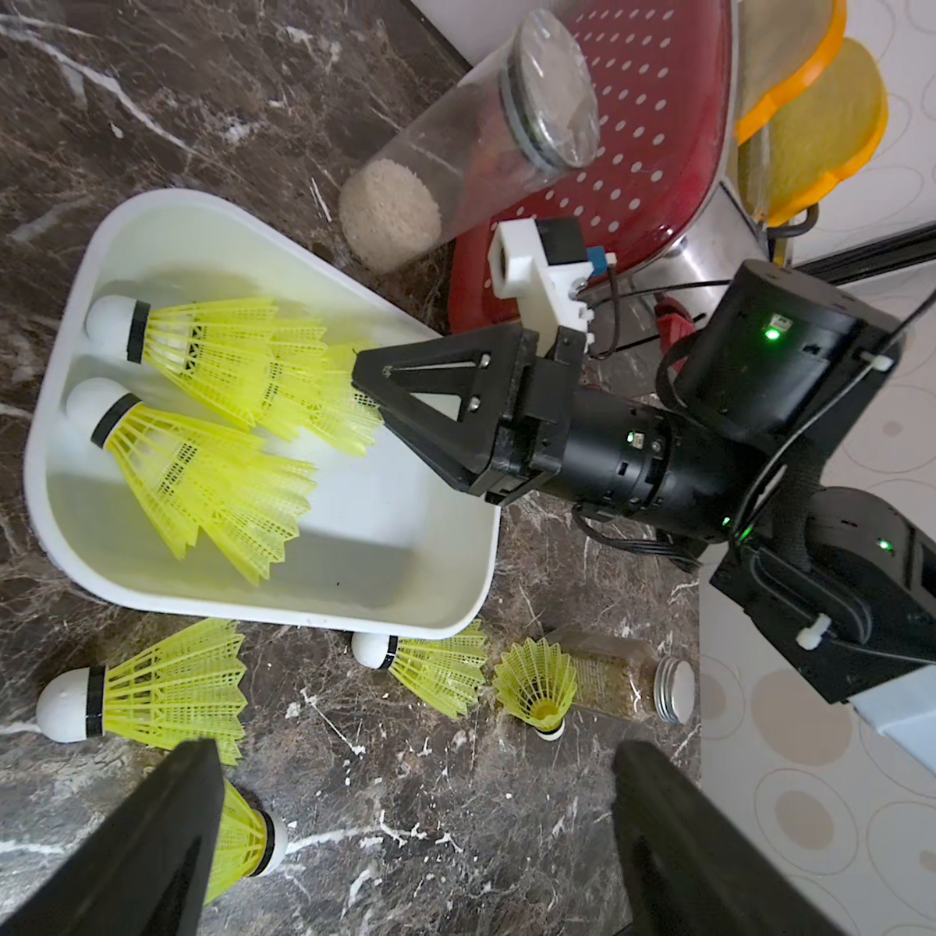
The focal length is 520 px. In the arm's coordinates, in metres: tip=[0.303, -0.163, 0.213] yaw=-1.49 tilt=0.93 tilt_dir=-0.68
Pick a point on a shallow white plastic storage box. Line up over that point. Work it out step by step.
Shallow white plastic storage box: at (387, 567)
Spot straight below the gripper: (116, 634)
Error right in the image ≈ 0.160 m
Error up in the image ≈ 0.026 m
Image right, in the arm's axes = (cos(yaw), sin(yaw)) = (cos(-1.49), sin(-1.49)) = (0.081, -0.997)
Image up, in the arm's axes = (-sin(yaw), cos(yaw)) = (0.997, 0.081)
Move = error right * image right + error up * image up = 0.160 * (0.081, -0.997) + 0.026 * (0.997, 0.081) = (0.039, -0.157) m
New position = tip + move = (0.303, -0.163) + (0.039, -0.157) = (0.342, -0.320) m
Length of the move = sqrt(0.039^2 + (-0.157)^2) = 0.162 m
Lined up before the move (within 0.02 m)? 0.162 >= 0.02, so no
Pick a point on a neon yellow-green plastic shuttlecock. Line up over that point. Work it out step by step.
Neon yellow-green plastic shuttlecock: at (533, 674)
Spot straight below the gripper: (116, 634)
Error right in the image ≈ 0.295 m
Error up in the image ≈ -0.054 m
Image right, in the arm's axes = (cos(yaw), sin(yaw)) = (cos(-1.49), sin(-1.49)) = (0.081, -0.997)
Image up, in the arm's axes = (-sin(yaw), cos(yaw)) = (0.997, 0.081)
Move = error right * image right + error up * image up = 0.295 * (0.081, -0.997) + (-0.054) * (0.997, 0.081) = (-0.030, -0.298) m
New position = tip + move = (0.303, -0.163) + (-0.030, -0.298) = (0.273, -0.461) m
Length of the move = sqrt((-0.030)^2 + (-0.298)^2) = 0.300 m
Lined up before the move (within 0.02 m)? 0.300 >= 0.02, so no
